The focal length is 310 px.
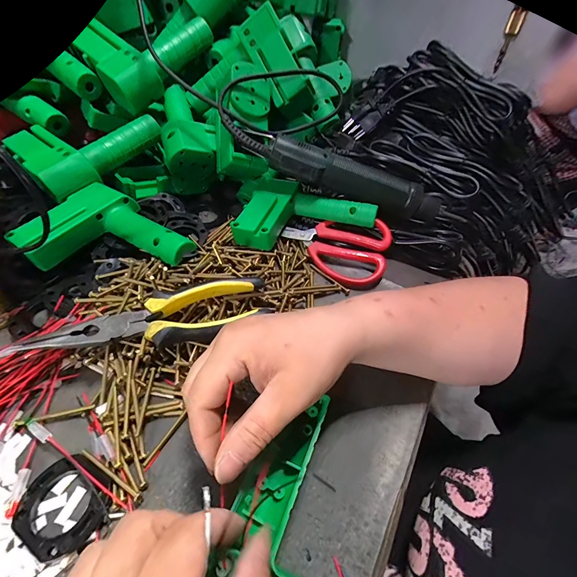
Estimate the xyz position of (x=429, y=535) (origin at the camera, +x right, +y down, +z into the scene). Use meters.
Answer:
(0.092, 0.161, 0.201)

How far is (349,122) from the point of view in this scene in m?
0.452

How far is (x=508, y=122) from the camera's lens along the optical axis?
1.374ft

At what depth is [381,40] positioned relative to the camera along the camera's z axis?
0.605 metres

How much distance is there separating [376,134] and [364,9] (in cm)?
36.4

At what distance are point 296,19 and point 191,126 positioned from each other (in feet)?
0.701

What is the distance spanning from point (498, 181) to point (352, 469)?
38.0cm

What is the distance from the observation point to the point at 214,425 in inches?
6.86

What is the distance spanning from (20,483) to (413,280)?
40.2 centimetres

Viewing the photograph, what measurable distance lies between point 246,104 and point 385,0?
0.405m

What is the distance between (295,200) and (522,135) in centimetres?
36.4

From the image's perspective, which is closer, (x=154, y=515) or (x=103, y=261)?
(x=154, y=515)

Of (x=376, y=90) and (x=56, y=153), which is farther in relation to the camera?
(x=376, y=90)

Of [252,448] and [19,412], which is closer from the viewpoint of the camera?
[252,448]

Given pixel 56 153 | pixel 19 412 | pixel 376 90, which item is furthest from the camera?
pixel 376 90

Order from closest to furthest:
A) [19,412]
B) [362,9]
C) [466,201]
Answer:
[19,412] < [466,201] < [362,9]

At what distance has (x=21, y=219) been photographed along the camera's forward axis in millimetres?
334

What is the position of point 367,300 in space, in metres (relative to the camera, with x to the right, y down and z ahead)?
(0.056, 0.009, 0.219)

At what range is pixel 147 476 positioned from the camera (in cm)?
21.9

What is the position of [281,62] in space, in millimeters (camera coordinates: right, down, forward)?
(-9, -281, 384)

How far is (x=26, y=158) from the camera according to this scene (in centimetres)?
34.0

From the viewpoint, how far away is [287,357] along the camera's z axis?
17.6 cm

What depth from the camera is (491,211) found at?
40.2 centimetres
